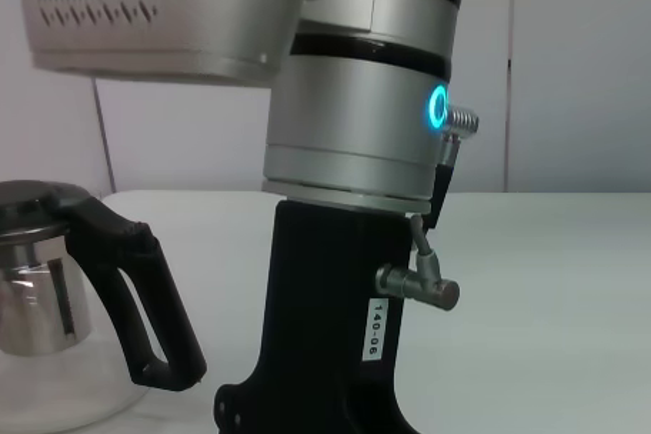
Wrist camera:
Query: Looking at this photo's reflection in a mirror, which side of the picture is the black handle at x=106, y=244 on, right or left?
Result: right
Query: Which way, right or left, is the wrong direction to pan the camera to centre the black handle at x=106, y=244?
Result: right
